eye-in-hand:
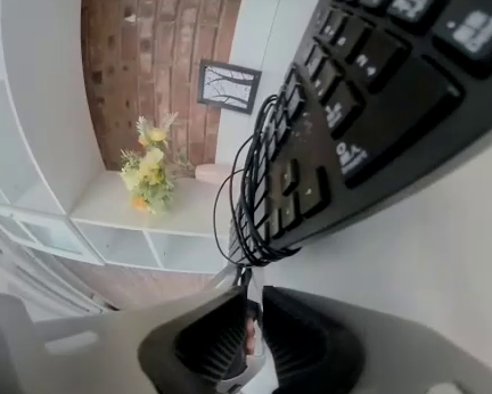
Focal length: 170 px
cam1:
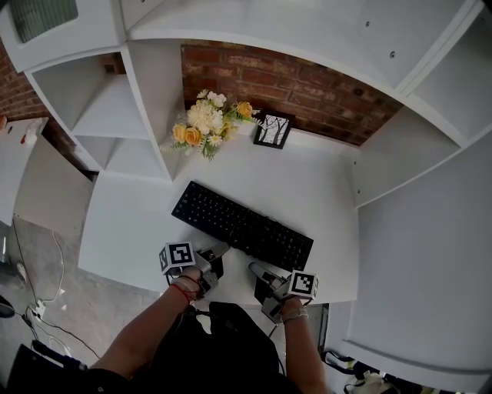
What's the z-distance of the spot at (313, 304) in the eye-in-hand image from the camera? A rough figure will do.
77 millimeters or so.
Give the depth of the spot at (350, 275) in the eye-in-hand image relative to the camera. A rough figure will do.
Maybe 94 millimeters.
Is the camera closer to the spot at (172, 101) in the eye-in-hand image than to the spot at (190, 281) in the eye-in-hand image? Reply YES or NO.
YES.
